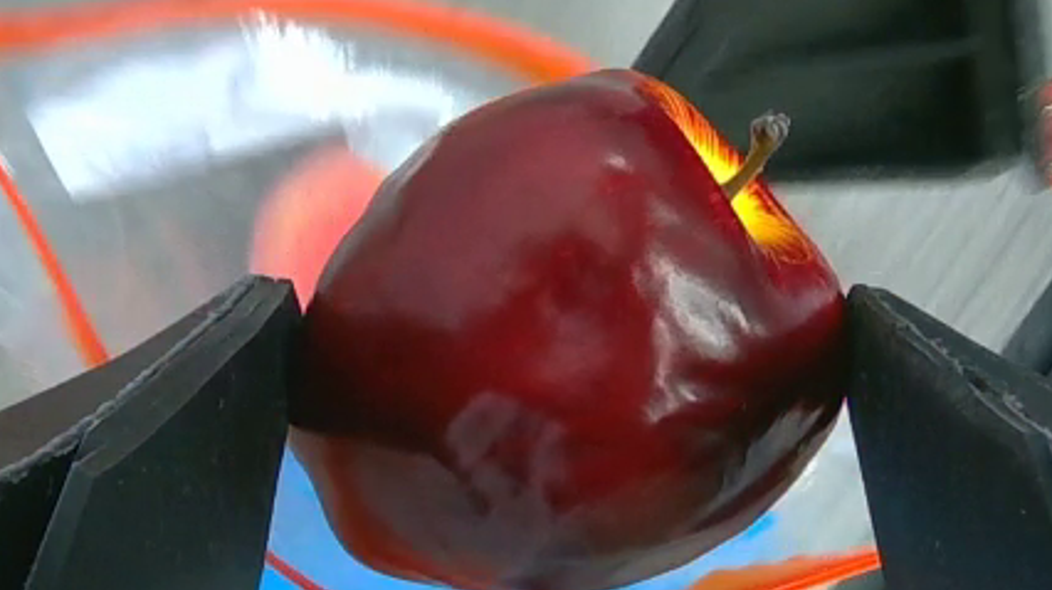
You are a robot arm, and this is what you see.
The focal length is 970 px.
How wide is the red fruit at (571, 366), for grasping purposes?

7.7 centimeters

